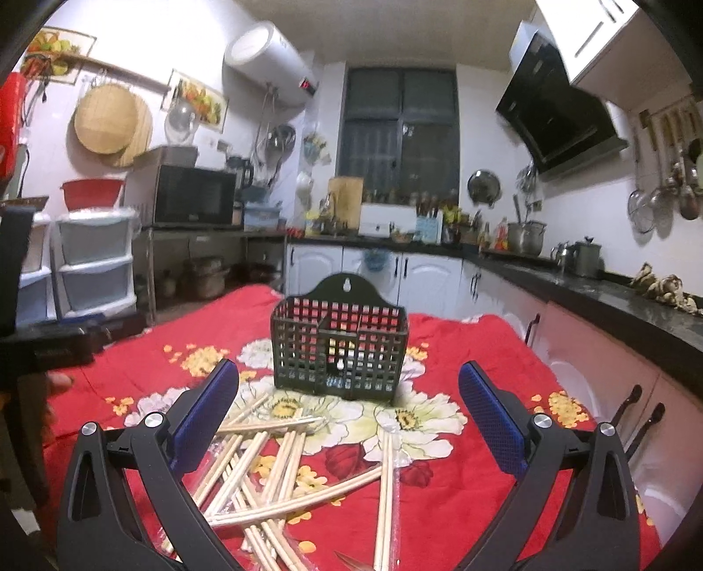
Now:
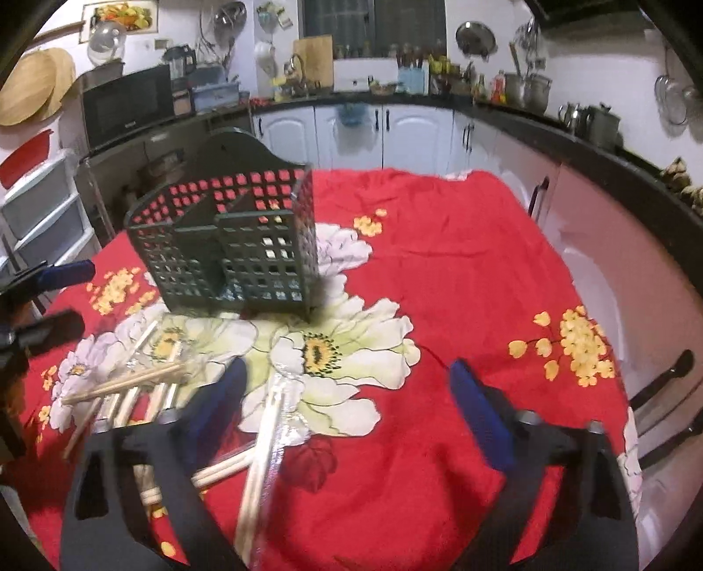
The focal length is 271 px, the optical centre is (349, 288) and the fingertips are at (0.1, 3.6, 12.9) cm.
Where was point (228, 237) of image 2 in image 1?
[359, 343]
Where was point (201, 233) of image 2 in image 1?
[340, 336]
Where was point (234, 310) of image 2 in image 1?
[336, 395]
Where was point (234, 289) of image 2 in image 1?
[344, 380]
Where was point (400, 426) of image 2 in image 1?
[464, 454]
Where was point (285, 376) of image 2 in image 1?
[390, 431]
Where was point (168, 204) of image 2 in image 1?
[289, 310]
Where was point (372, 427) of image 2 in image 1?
[449, 452]
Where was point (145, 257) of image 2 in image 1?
[276, 342]
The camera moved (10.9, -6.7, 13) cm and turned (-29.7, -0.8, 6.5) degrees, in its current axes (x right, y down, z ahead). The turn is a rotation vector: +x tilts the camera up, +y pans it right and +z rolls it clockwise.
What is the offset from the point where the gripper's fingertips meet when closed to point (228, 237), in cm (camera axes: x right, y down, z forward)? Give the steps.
In image 1: (359, 343)
Lens distortion: too large to triangulate
Depth ≈ 19.1 cm
Right of the camera ≈ -9.3 cm
Down from the camera ≈ -3.9 cm
From the fingertips = (right, down, depth) - fingertips = (-9.3, -3.9, 19.1) - (0.1, 3.6, 12.9) = (-9.4, -7.5, 6.2) cm
Between the fingers? no
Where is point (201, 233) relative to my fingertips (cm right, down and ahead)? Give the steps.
In image 1: (340, 336)
Lens distortion: too large to triangulate
Depth ≈ 19.0 cm
Right of the camera ≈ -11.9 cm
Down from the camera ≈ -4.4 cm
From the fingertips = (right, down, depth) - fingertips = (-11.9, -4.4, 19.0) - (0.1, 3.6, 12.9) = (-12.0, -8.0, 6.1) cm
Between the fingers? no
